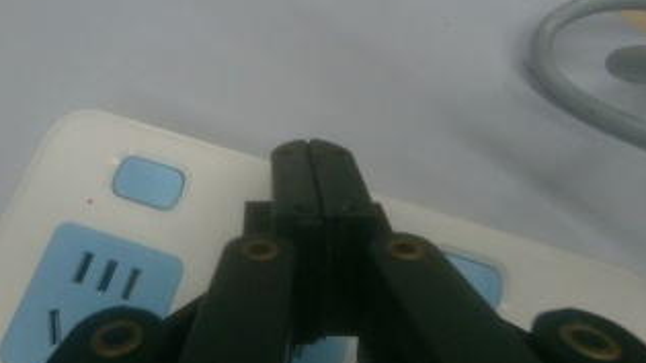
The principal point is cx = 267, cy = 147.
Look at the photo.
Give three numbers, x, y, z, in cm: the position of the power strip relative to the camera, with axes x right, y down, z forward. (-3.7, 1.8, 11.3)
how far is the small blue button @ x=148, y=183 from the camera along each axis (x right, y down, z forward)? give three numbers in cm. (-3.1, 0.9, 11.6)
